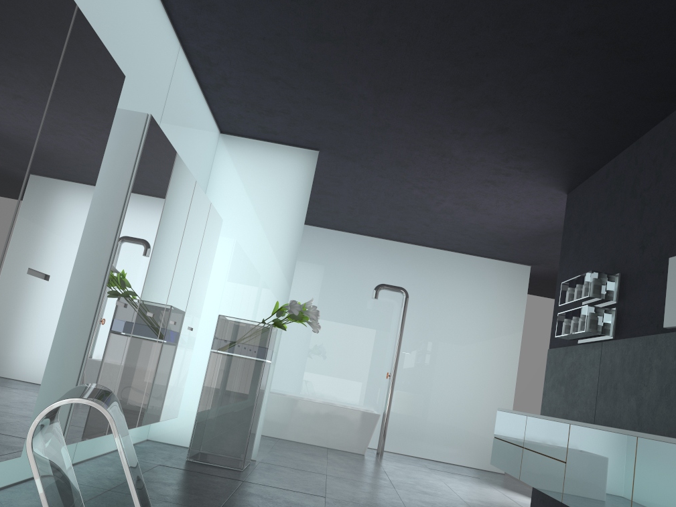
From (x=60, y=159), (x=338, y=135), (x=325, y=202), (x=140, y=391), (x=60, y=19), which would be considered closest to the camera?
(x=60, y=19)

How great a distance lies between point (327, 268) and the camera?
11.0 metres

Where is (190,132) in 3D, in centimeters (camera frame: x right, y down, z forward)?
(-155, -127, 629)

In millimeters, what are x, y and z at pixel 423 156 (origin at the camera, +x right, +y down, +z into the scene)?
(1009, -1142, 7020)

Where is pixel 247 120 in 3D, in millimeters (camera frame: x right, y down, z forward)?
(-1053, -1551, 6946)

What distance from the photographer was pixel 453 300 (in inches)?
430

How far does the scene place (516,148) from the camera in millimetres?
6347

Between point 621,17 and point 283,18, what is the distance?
2.50 metres

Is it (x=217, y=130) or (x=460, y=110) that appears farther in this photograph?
(x=217, y=130)

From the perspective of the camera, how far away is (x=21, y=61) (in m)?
2.52

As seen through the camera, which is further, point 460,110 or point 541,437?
point 460,110

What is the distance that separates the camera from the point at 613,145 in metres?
5.87

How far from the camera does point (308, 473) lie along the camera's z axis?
6.54m

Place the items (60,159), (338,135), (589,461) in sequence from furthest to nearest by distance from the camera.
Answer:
(338,135), (589,461), (60,159)

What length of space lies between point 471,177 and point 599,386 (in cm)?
301

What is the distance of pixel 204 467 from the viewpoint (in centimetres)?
570

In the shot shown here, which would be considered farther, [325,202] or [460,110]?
[325,202]

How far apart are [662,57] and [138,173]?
3.86 meters

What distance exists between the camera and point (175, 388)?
5995mm

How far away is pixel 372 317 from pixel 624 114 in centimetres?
635

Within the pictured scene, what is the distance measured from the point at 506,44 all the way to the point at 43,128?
3390 mm

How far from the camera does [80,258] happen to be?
3847mm

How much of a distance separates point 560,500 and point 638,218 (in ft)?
8.74
